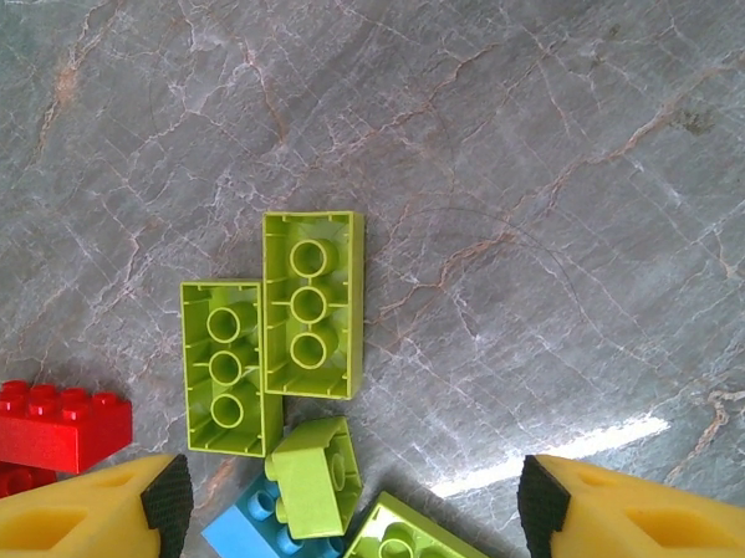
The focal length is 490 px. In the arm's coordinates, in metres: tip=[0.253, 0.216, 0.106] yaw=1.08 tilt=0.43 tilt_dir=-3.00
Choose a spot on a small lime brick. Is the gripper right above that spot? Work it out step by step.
Small lime brick: pixel (316, 475)
Where the gripper would land: (419, 361)
Offset right in the picture ≈ -0.029 m
Offset up in the picture ≈ -0.033 m
Picture right, in the arm's axes = (cos(yaw), sin(yaw)) = (cos(1.08), sin(1.08)) = (0.471, 0.882)
Picture up, in the arm's axes = (-sin(yaw), cos(yaw)) = (-0.882, 0.471)
Move = offset right · picture right + offset up · picture up = -0.029 · (0.471, 0.882) + (-0.033) · (-0.882, 0.471) = (0.015, -0.041) m
Goal = tip + move = (0.253, 0.216) + (0.015, -0.041) = (0.268, 0.175) m
Distance to move = √(0.015² + (-0.041)²) = 0.044 m
Lined up (within 0.02 m)? 0.044 ≥ 0.02, so no
